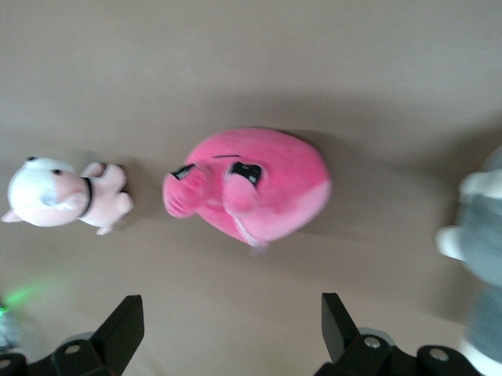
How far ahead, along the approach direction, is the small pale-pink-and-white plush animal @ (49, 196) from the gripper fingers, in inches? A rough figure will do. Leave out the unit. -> 12
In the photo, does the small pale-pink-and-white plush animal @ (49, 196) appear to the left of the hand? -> Yes.
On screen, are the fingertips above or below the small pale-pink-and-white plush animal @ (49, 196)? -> Below.
